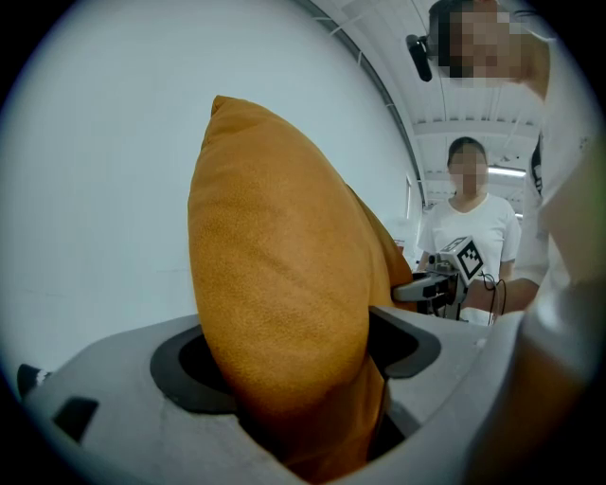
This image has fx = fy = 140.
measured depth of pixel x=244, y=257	6.5 centimeters.
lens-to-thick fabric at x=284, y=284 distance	6.6 centimeters.
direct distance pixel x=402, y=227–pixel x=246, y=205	120.0 centimeters.
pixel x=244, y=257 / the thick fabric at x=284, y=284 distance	2.3 centimeters.
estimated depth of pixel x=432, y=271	23.2 centimeters.
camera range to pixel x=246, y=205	7.2 centimeters.
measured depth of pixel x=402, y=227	97.0 centimeters.
